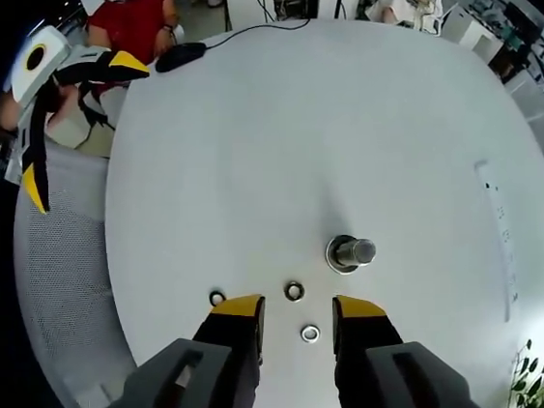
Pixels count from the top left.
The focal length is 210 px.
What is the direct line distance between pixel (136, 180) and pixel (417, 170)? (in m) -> 0.373m.
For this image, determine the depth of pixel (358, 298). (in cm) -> 17.7cm.
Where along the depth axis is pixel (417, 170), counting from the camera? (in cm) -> 20.8cm.
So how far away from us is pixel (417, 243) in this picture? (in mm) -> 185mm.
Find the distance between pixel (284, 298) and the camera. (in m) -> 0.185m.
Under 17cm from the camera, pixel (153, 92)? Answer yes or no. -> No.
